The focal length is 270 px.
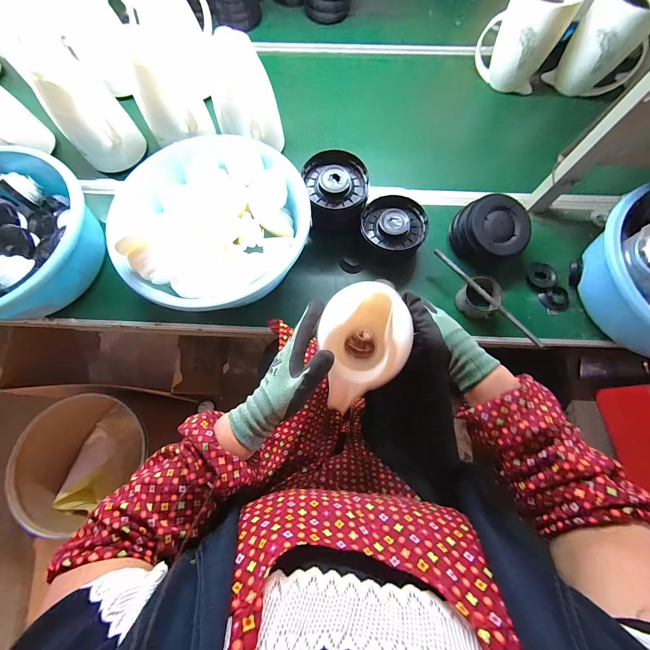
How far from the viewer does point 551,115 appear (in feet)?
2.90

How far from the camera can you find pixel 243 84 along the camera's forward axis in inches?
22.46

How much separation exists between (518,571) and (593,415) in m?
0.69

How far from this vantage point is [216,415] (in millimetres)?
349

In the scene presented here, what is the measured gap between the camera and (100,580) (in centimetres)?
22.5

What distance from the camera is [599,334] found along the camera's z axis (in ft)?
1.95

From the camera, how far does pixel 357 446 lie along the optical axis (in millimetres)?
477

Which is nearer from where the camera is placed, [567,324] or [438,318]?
[438,318]

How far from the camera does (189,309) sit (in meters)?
0.51

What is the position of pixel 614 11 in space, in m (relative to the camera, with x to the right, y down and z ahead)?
(0.698, -0.756, 0.662)

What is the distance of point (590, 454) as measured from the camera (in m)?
0.30

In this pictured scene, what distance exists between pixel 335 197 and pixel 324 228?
0.07 metres

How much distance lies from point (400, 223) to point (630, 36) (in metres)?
0.78

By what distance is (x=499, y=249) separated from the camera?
1.896ft

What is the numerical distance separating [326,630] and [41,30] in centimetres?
130.2

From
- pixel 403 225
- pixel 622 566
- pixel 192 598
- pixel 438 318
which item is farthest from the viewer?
pixel 403 225

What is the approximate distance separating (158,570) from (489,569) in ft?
0.92

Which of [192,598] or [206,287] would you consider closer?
[192,598]

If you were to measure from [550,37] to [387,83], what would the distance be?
0.42m

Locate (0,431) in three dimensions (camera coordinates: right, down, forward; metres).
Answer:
(-1.464, 0.481, 1.241)

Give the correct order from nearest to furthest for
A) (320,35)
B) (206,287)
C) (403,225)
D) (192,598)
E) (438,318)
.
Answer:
(192,598)
(438,318)
(206,287)
(403,225)
(320,35)

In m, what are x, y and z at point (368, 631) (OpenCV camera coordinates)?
(0.031, 0.220, 0.197)

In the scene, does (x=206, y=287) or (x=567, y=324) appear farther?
(x=567, y=324)
